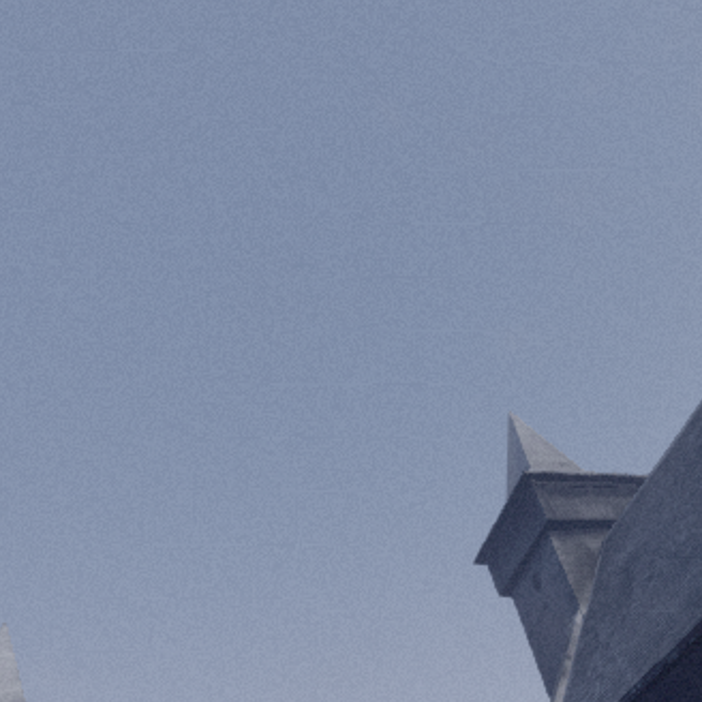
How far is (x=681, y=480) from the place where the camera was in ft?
45.0

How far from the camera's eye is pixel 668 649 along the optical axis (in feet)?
30.4

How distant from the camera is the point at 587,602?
53.9ft

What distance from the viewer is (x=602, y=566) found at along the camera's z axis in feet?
55.2

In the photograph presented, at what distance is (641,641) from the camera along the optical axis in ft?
36.7

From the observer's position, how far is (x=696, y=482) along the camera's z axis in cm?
1265
